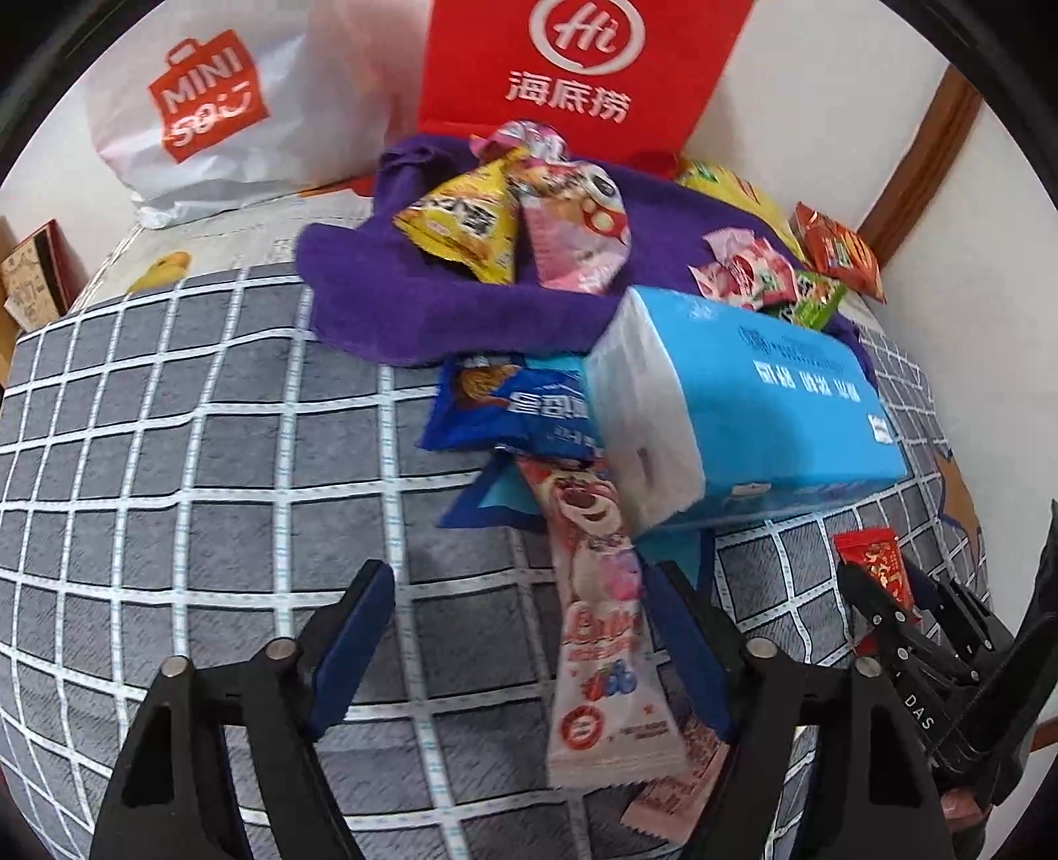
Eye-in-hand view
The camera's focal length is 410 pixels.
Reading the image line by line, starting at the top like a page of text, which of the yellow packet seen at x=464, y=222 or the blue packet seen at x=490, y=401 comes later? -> The blue packet
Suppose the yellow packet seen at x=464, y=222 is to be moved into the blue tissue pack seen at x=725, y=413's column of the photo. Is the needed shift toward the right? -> Yes
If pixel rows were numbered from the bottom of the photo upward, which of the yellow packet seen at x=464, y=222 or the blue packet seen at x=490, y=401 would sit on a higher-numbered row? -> The yellow packet
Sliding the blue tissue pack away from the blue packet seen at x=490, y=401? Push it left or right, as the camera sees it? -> Right
